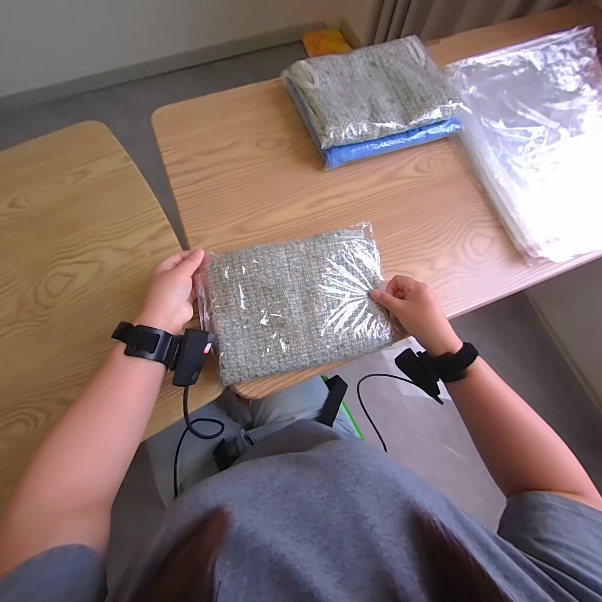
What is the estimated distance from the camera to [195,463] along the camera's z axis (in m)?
0.51

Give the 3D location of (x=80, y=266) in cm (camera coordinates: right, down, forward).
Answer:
(-36.0, -5.7, 41.8)

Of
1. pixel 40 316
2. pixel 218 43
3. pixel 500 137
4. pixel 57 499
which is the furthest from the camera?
pixel 218 43

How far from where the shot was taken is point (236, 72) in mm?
1811

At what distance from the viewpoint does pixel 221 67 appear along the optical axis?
1.77 m

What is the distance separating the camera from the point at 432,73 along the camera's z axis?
18.58 inches

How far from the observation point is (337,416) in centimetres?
55.8

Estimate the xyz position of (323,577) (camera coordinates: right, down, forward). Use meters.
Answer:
(0.015, 0.182, 0.168)

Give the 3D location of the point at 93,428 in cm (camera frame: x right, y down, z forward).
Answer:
(-20.5, 12.6, 25.3)

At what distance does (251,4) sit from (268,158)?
1837 mm

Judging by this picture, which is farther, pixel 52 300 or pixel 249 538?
pixel 52 300

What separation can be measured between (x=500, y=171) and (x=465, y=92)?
0.18 meters

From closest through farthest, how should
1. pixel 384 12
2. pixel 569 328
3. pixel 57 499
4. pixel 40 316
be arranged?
pixel 57 499 → pixel 40 316 → pixel 384 12 → pixel 569 328

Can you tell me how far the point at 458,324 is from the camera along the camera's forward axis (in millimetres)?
1367

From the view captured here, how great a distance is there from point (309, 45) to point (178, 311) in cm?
216.8

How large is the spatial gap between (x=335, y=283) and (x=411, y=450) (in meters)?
1.02

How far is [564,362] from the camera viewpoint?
114.5 centimetres

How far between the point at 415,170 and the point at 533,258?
258 mm

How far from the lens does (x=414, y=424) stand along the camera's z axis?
1066 millimetres

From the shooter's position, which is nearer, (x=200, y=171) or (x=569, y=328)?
(x=200, y=171)

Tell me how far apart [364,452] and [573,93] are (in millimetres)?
766

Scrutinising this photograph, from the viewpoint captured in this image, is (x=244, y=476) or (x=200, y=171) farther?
(x=200, y=171)

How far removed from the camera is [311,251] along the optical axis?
1.208ft
